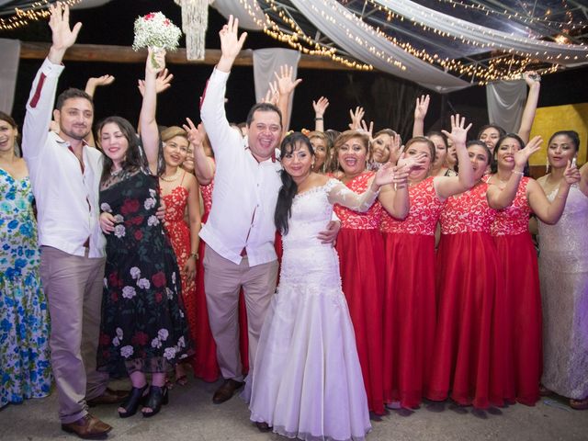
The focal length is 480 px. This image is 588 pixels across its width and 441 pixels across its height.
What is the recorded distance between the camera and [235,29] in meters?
2.77

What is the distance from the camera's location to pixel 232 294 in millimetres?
3002

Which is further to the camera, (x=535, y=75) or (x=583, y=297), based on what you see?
(x=535, y=75)

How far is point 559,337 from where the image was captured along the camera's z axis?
127 inches

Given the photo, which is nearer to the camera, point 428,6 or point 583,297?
point 583,297

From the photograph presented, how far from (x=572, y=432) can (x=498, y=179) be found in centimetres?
161

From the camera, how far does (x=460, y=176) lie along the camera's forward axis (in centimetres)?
281

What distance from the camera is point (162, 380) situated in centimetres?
298

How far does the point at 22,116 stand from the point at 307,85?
199 inches

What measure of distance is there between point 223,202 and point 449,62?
6.01 metres

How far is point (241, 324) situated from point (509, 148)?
223 centimetres

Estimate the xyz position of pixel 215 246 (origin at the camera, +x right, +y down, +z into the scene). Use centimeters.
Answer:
(-48, 16, 293)

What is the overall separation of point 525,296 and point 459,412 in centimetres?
87

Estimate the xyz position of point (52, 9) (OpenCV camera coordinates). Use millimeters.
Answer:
(-1274, -1114, 2535)

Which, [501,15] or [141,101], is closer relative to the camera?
[501,15]

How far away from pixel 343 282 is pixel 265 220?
2.10 ft

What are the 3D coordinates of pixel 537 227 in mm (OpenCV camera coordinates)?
(1881, 53, 3715)

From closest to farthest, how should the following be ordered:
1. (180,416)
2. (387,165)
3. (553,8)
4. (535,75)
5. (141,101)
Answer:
(387,165)
(180,416)
(535,75)
(553,8)
(141,101)

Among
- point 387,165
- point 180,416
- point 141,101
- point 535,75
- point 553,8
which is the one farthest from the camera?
point 141,101

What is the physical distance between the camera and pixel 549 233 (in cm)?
329

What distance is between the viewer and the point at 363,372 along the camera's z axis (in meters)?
2.93

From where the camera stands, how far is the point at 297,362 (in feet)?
8.20

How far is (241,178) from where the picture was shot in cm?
284
